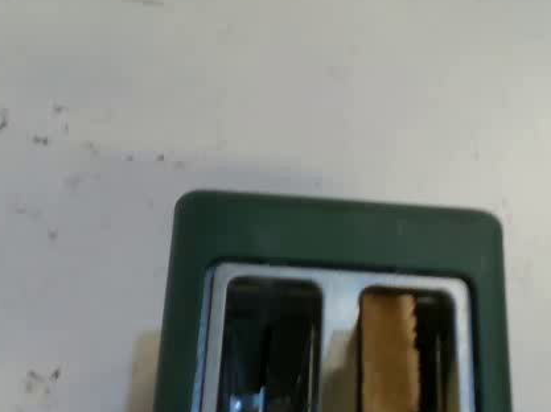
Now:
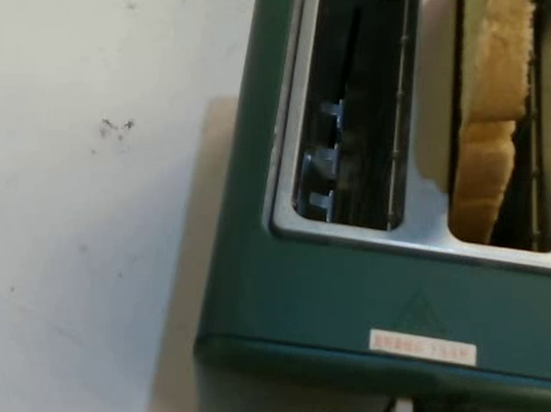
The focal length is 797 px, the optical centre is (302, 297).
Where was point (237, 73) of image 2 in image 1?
[165, 301]
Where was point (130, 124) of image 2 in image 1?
[56, 374]
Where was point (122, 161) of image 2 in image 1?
out of view
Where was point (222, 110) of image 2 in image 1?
[151, 346]
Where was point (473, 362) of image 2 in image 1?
out of view
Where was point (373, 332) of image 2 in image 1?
out of view
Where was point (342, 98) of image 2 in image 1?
[264, 388]
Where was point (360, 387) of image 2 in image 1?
out of view
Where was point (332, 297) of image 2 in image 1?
out of view
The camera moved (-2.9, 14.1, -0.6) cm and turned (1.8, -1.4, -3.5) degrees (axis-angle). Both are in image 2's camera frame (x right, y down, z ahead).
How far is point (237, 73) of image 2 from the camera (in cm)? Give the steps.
In image 1: (165, 301)
Lens distortion: small
Corrected for the turn = (165, 301) rotated by (-1.8, 1.4, 3.5) degrees = (184, 318)
Disparity in y = 318 - 73 = 245 px
Pixels from centre = 318 - 297 = 21 px
Depth = (focal length * move down - pixels from centre * move ahead) / disparity = (797 * 14.1 - 21 * (-0.6)) / 245 = (11237.7 - (-12.6)) / 245 = 11250.3 / 245 = 45.9 cm
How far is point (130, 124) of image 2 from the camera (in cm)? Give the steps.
In image 1: (56, 374)
Lens distortion: small
Corrected for the turn = (56, 374) rotated by (-1.8, 1.4, 3.5) degrees = (71, 384)
Disparity in y = 384 - 124 = 260 px
Pixels from centre = 384 - 297 = 87 px
Depth = (focal length * move down - pixels from centre * move ahead) / disparity = (797 * 14.1 - 87 * (-0.6)) / 260 = (11237.7 - (-52.2)) / 260 = 11289.9 / 260 = 43.4 cm
